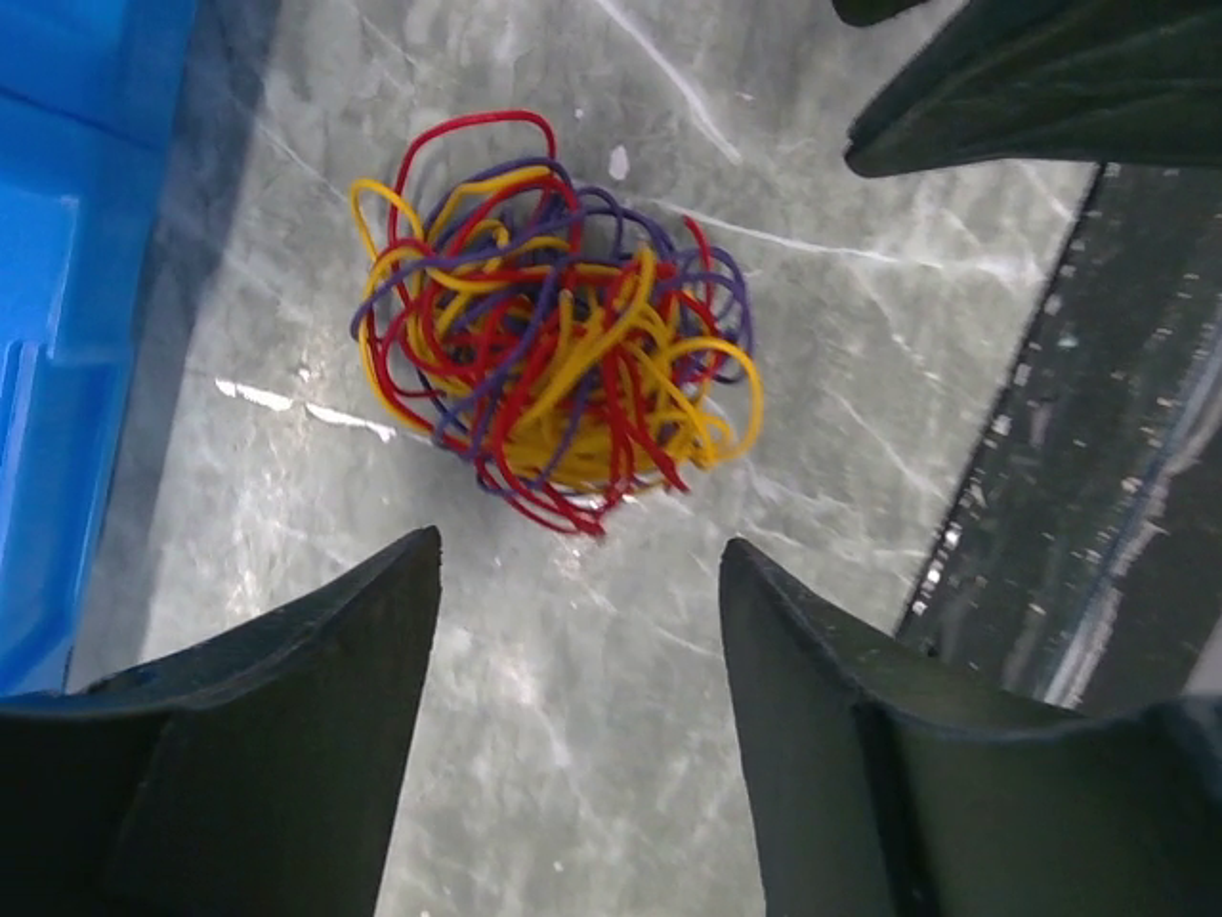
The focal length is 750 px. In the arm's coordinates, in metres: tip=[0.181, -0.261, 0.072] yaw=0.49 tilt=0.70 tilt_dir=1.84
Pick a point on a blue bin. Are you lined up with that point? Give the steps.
Blue bin: pixel (83, 134)
Spot straight below the gripper: (560, 509)
Offset right in the image ≈ -0.083 m
Offset up in the image ≈ 0.075 m
Image right, in the arm's axes = (cos(yaw), sin(yaw)) = (cos(0.49), sin(0.49)) = (0.882, 0.471)
Image up, in the arm's axes = (-sin(yaw), cos(yaw)) = (-0.471, 0.882)
Move = offset right × image right + offset up × image up = -0.083 × (0.882, 0.471) + 0.075 × (-0.471, 0.882) = (-0.109, 0.027) m
New position = tip + move = (0.181, -0.261) + (-0.109, 0.027) = (0.072, -0.234) m
Length of the move = √((-0.109)² + 0.027²) = 0.112 m
Lined up (within 0.02 m)? 0.112 ≥ 0.02, so no
